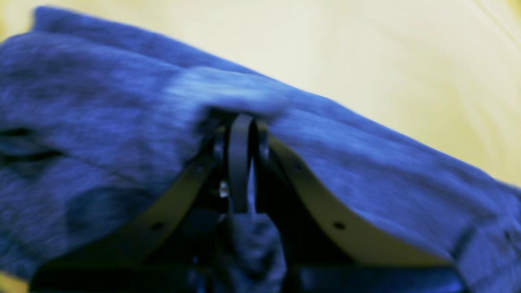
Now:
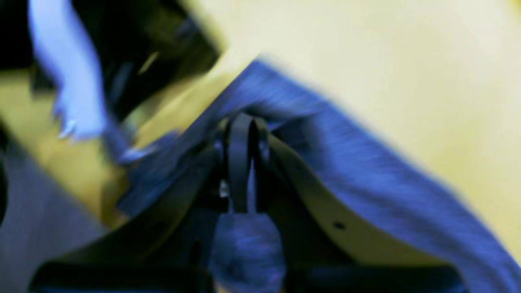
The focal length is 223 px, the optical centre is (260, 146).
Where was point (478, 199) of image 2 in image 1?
[389, 109]
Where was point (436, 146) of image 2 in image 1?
[334, 60]
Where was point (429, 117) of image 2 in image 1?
[320, 26]
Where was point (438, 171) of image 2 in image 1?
[341, 88]
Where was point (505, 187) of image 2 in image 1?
[415, 90]
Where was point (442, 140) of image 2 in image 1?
[339, 50]
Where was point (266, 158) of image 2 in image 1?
on the gripper
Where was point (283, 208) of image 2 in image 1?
on the gripper
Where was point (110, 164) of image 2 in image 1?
out of view
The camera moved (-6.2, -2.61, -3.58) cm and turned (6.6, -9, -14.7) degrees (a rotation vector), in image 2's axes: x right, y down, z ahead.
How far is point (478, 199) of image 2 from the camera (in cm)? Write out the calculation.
Same point in image 1: (389, 109)
Lens distortion: small
Corrected for the turn = (389, 109) rotated by (-6.6, 9, 14.7) degrees = (442, 174)
Parallax in x = 442 - 478 = -36 px
Pixels from centre = 442 - 260 = 182 px
Depth = (focal length * move right - pixels from centre * move ahead) / parallax = (223 * (-6.2) - 182 * (-3.58)) / (-36) = (-1382.6 - (-651.56)) / (-36) = -731.04 / (-36) = 20.3 cm
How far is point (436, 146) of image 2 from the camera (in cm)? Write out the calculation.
Same point in image 1: (334, 60)
Lens distortion: small
Corrected for the turn = (334, 60) rotated by (-6.6, 9, 14.7) degrees = (389, 110)
Parallax in x = 389 - 436 = -47 px
Pixels from centre = 389 - 260 = 129 px
Depth = (focal length * move right - pixels from centre * move ahead) / parallax = (223 * (-6.2) - 129 * (-3.58)) / (-47) = (-1382.6 - (-461.82)) / (-47) = -920.78 / (-47) = 19.6 cm
